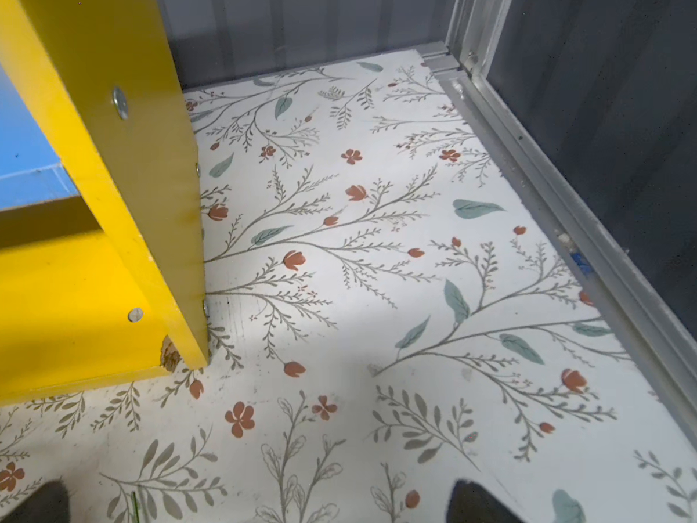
<question>depth of the surface at (264,35)</question>
<answer>Somewhere near 40.7 cm.</answer>
<question>depth of the surface at (336,75)</question>
<answer>Somewhere near 39.5 cm.</answer>
<question>depth of the surface at (349,151)</question>
<answer>Somewhere near 33.1 cm.</answer>
<question>depth of the surface at (25,158)</question>
<answer>Somewhere near 10.4 cm.</answer>
<question>depth of the surface at (23,196)</question>
<answer>Somewhere near 10.5 cm.</answer>
<question>depth of the surface at (428,6)</question>
<answer>Somewhere near 44.0 cm.</answer>
<question>The surface at (224,115) — depth?</question>
<answer>It's 35.9 cm away.</answer>
